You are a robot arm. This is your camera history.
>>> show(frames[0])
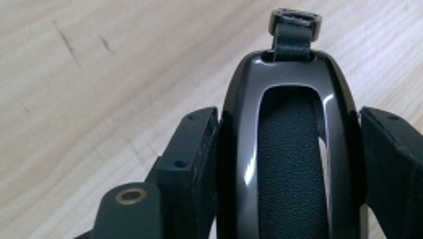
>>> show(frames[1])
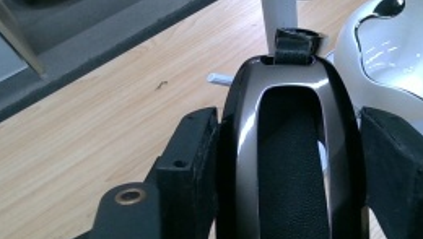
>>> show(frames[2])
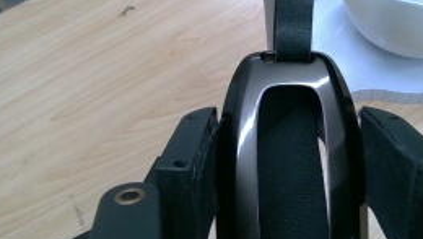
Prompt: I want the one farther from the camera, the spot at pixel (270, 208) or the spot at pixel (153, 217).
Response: The spot at pixel (270, 208)

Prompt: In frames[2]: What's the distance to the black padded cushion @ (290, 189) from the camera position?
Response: 9 cm

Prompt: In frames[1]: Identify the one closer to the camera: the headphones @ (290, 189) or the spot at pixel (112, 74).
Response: The headphones @ (290, 189)

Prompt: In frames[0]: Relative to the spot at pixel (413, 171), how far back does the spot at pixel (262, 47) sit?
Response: 15 cm

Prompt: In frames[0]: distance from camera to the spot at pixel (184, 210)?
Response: 8 cm

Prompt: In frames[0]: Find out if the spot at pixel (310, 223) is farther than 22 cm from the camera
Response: No

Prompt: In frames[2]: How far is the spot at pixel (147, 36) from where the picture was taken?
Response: 37 cm

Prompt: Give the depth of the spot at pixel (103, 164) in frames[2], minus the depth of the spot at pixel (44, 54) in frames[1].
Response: -126 cm

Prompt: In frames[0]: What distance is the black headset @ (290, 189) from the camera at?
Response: 9 cm

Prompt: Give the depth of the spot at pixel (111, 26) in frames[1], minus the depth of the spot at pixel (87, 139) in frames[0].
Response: 137 cm

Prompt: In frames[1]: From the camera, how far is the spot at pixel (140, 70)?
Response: 51 cm

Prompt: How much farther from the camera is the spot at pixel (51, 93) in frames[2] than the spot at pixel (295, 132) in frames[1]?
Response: 26 cm

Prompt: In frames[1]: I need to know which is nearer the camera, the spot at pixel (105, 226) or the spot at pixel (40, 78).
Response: The spot at pixel (105, 226)

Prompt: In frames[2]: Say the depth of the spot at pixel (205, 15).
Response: 37 cm

